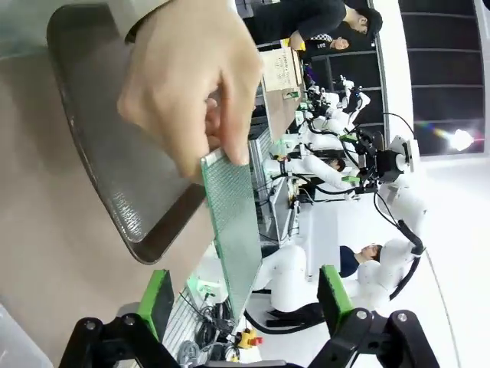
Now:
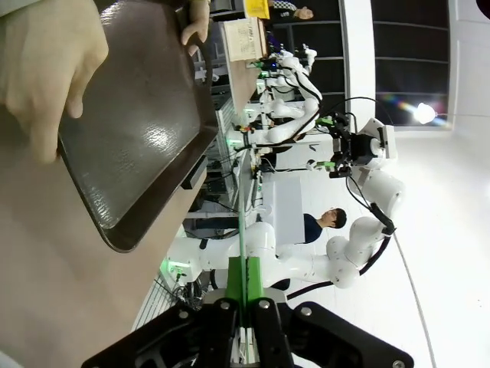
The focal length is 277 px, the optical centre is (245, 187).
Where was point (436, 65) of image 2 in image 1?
[472, 90]
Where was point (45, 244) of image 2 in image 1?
[73, 238]
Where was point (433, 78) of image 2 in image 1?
[470, 103]
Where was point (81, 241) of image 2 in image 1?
[108, 242]
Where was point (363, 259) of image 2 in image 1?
[393, 282]
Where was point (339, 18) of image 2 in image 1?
[375, 47]
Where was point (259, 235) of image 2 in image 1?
[288, 257]
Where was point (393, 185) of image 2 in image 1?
[420, 203]
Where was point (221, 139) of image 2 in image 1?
[258, 167]
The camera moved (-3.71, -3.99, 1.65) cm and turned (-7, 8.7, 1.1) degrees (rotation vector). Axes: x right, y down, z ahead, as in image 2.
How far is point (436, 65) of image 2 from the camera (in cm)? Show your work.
Same point in image 1: (472, 90)
Lens distortion: too large to triangulate
Depth: about 435.9 cm
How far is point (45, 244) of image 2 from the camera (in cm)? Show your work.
Same point in image 1: (73, 238)
Lens distortion: too large to triangulate
Depth: about 32.9 cm
